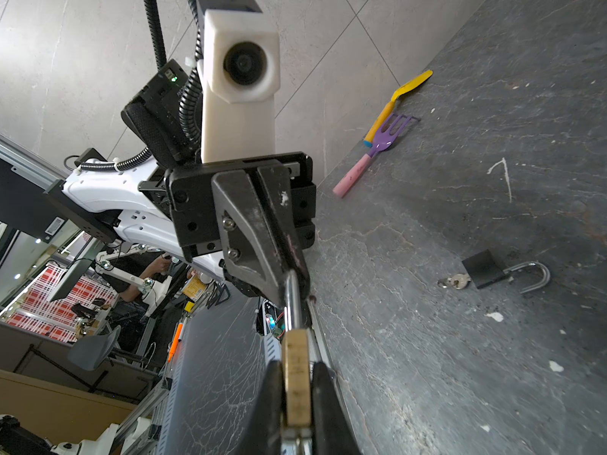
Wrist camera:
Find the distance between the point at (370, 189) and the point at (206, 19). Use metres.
I get 0.429 metres.
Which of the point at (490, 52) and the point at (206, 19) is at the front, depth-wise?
It's the point at (206, 19).
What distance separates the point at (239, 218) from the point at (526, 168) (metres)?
Estimated: 0.346 metres.
